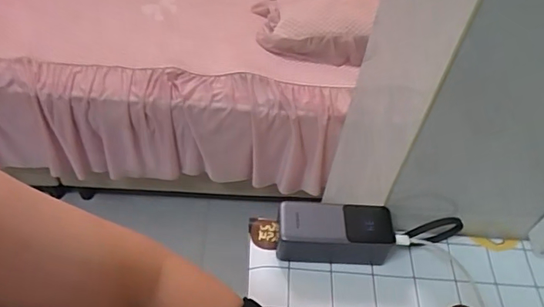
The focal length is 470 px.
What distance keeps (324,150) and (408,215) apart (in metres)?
0.57

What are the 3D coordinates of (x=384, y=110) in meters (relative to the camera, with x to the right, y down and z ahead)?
(0.261, -0.100, 1.097)

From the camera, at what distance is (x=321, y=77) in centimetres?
114.7

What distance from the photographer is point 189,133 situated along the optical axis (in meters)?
1.14

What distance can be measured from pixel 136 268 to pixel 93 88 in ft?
2.66

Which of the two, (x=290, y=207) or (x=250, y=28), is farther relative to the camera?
(x=250, y=28)

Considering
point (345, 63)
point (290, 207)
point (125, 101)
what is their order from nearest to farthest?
1. point (290, 207)
2. point (125, 101)
3. point (345, 63)

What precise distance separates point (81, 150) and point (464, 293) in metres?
0.93

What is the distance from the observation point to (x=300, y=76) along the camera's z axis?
3.775ft

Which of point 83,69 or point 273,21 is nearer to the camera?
point 83,69

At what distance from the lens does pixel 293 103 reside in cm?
108.9

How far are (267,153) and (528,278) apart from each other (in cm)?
69.8

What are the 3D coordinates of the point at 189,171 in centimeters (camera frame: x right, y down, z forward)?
(-21.1, 4.7, 121.1)

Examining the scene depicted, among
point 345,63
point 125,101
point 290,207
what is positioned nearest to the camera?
point 290,207

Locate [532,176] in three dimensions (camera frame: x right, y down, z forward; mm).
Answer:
(296, 26, 535)

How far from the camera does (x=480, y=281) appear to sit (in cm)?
55.5

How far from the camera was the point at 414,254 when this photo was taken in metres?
0.57

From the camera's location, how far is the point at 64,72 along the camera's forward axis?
1.07 m

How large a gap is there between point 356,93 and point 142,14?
1.943 feet

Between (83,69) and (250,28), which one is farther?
(250,28)

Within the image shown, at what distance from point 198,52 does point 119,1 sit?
1.043ft

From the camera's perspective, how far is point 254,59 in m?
1.18

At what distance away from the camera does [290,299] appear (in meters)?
0.52
